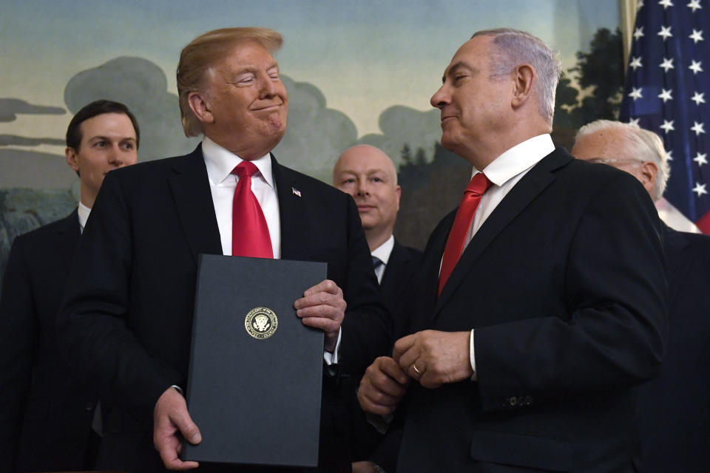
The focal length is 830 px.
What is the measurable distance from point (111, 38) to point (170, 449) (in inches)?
185

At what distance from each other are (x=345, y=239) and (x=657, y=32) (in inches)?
171

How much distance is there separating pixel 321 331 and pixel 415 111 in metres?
4.42

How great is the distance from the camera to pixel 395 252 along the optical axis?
4781mm

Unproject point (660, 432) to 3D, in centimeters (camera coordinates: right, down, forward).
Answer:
(118, 76, 322)

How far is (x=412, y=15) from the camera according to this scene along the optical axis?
6652 millimetres

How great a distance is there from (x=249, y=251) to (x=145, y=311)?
365mm

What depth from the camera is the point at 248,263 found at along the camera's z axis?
2299 mm

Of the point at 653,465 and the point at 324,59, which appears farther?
the point at 324,59

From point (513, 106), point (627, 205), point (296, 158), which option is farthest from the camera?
point (296, 158)

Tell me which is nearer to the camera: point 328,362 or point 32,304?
point 328,362

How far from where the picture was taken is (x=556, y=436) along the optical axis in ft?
7.00

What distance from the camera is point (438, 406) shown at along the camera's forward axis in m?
2.30

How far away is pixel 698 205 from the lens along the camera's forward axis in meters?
5.93

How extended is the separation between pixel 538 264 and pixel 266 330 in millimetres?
755

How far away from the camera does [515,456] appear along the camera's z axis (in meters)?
2.10

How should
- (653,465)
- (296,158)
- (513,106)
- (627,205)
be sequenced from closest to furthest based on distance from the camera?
(627,205)
(513,106)
(653,465)
(296,158)

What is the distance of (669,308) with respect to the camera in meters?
3.31

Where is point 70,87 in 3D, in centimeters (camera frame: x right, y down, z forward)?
(-206, -108, 606)

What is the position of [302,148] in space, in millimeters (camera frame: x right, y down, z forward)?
(-399, -670, 6383)

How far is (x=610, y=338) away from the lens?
6.68ft

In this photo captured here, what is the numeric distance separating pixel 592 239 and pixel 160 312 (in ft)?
4.21
